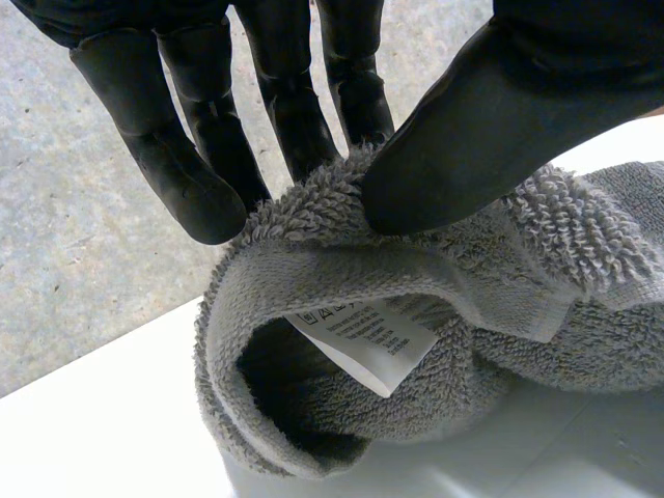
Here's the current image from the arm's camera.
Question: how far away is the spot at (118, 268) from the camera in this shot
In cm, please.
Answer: It's about 57.1 centimetres away.

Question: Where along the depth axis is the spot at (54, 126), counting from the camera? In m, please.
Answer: 0.523 metres, roughly.

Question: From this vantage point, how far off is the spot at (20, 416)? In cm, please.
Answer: Depth: 43.1 centimetres.

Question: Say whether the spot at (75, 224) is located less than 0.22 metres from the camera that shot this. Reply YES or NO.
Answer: NO.

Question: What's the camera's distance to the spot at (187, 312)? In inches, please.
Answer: The camera is 22.3 inches from the spot at (187, 312).

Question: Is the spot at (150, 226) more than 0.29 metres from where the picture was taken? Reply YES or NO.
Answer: YES.

